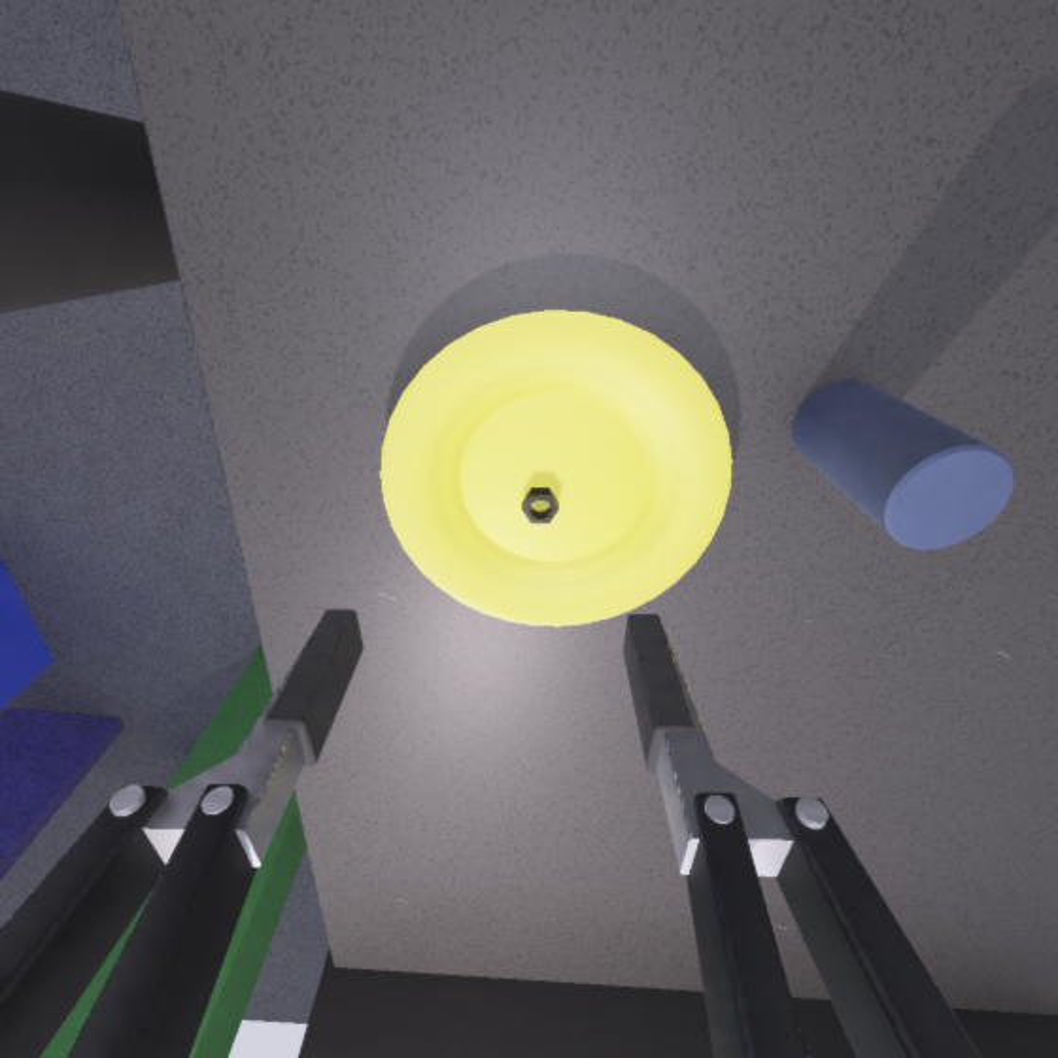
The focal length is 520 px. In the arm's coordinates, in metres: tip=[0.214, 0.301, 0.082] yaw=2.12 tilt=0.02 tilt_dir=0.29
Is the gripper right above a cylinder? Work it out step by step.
Cylinder: pixel (902, 463)
Where the gripper would land: (514, 443)
Error right in the picture ~ 0.130 m
Error up in the picture ~ 0.023 m (as if seen from straight overhead; perspective puts the point's pixel below the landing spot)
Picture right, in the arm's axes = (cos(yaw), sin(yaw)) = (cos(2.12), sin(2.12)) = (-0.522, 0.853)
Picture up, in the arm's axes = (-sin(yaw), cos(yaw)) = (-0.853, -0.522)
Move = error right * picture right + error up * picture up = 0.130 * (-0.522, 0.853) + 0.023 * (-0.853, -0.522) = (-0.087, 0.099) m
Goal = tip + move = (0.214, 0.301) + (-0.087, 0.099) = (0.127, 0.400) m
Distance to move = sqrt((-0.087)**2 + 0.099**2) = 0.132 m
Lined up (within 0.02 m)? 0.132 >= 0.02, so no
